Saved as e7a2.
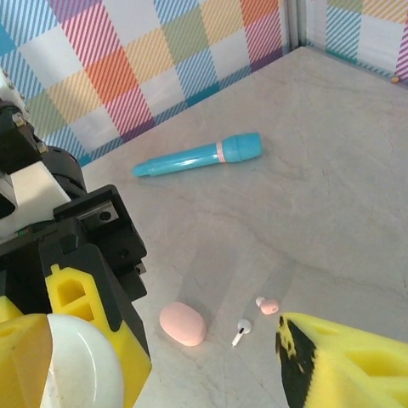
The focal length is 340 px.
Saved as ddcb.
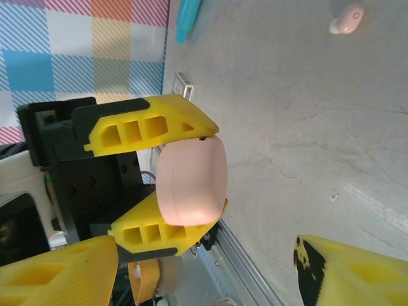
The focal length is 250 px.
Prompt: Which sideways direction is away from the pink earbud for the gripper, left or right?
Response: left

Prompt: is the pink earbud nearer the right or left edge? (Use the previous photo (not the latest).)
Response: right

